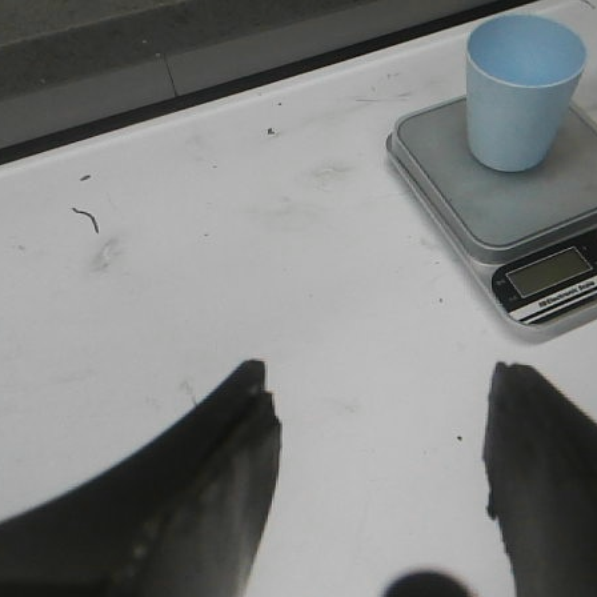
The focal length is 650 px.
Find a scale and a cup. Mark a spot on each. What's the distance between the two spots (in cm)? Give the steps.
Scale: at (564, 240), depth ≈ 43.7 cm
Cup: at (525, 57), depth ≈ 44.2 cm
Gap in the image plane ≈ 12.6 cm
Depth gap = 44.2 - 43.7 = 0.5 cm
Total distance = √(gap in the image plane² + depth gap²) = √(12.6² + 0.5²) = 12.6 cm
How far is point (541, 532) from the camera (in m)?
0.09
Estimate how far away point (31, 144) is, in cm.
52.3
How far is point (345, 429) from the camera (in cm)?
38.0
